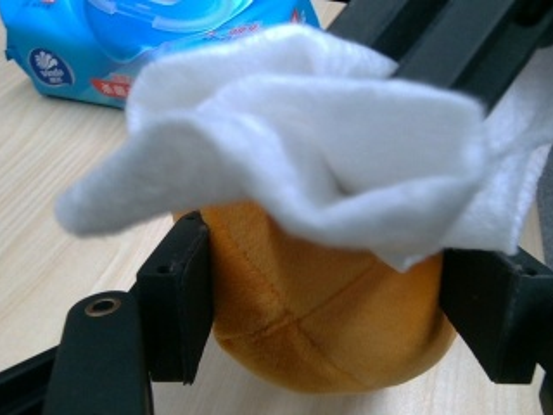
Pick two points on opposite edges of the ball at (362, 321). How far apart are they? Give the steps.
Actual size ~ 6.3 cm
Edges: (214, 280), (449, 345)
Size in pixels = sqrt((449 - 214)**2 + (345 - 280)**2) = 244 px
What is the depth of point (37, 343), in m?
0.174
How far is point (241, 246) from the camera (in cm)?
8.0
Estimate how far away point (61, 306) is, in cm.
18.5
